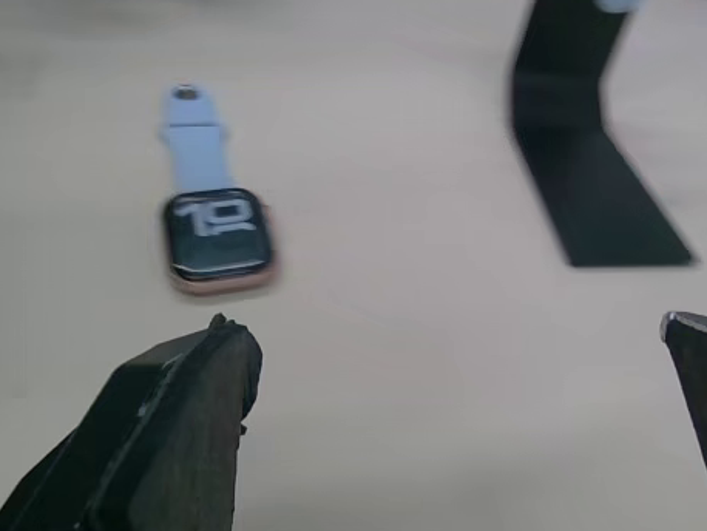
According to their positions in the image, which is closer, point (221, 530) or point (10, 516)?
point (10, 516)

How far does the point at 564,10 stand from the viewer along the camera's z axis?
27.1cm

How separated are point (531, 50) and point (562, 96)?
2.9cm

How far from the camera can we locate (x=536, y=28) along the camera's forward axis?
0.910 feet

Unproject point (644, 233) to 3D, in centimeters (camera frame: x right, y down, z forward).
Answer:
(12.0, -1.3, 24.3)

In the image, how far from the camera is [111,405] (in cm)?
7.0

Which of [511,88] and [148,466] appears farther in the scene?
[511,88]

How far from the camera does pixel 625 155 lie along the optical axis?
0.283 m

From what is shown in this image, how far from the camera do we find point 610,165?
0.275m

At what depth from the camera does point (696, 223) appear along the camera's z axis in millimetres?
255

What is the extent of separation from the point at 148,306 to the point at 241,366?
0.103 metres

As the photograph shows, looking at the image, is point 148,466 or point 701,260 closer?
point 148,466

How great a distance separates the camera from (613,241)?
0.778 ft

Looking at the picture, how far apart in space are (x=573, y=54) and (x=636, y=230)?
9.8cm

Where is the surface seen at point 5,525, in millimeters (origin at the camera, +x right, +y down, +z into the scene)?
(-34, 25, 61)

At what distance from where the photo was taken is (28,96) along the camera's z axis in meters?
0.263

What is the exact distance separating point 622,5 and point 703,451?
0.663 feet

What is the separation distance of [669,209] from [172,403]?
0.824ft

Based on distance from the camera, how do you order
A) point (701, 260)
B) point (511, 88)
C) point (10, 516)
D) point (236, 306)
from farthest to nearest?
point (511, 88) > point (701, 260) > point (236, 306) > point (10, 516)

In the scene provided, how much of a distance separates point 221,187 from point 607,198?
161mm

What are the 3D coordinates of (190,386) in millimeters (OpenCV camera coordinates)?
(-19, 15, 74)

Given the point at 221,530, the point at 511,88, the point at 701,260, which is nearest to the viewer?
the point at 221,530

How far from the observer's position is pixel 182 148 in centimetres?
24.7
